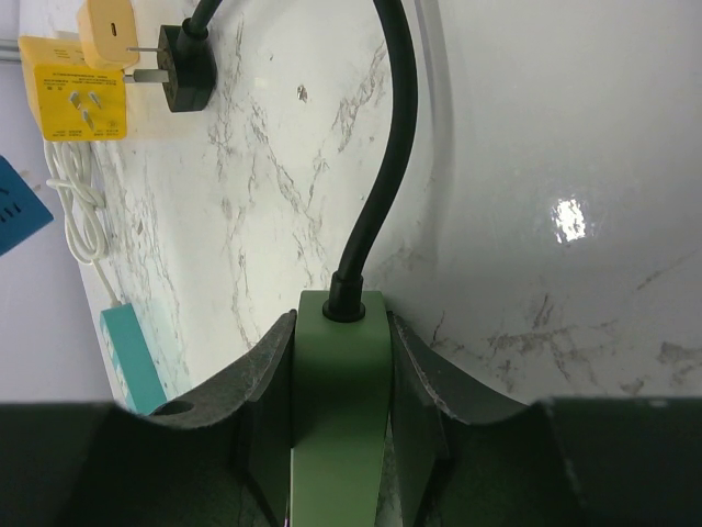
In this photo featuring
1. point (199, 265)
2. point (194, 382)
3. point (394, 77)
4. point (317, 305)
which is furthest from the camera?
point (194, 382)

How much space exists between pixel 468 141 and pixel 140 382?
1.482 feet

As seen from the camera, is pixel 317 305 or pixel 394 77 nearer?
pixel 394 77

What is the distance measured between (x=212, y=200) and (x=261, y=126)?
7.7 centimetres

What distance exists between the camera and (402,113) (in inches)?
4.52

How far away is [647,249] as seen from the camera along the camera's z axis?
90mm

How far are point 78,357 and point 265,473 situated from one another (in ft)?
2.848

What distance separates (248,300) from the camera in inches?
9.68

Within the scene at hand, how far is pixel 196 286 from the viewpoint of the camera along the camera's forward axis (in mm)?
307

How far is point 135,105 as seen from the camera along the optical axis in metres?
0.330

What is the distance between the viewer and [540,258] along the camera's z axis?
109 mm

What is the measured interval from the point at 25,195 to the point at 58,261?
1.763 feet

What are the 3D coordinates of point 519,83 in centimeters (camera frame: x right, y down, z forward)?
(4.1, -4.4, 10.4)

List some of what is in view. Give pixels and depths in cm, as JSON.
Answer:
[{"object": "green power strip", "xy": [338, 439], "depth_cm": 12.8}]

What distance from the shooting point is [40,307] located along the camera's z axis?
76.0cm

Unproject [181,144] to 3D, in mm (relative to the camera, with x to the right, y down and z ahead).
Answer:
(-108, -77, 275)

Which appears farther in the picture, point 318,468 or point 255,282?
point 255,282

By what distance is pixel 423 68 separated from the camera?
12.3cm
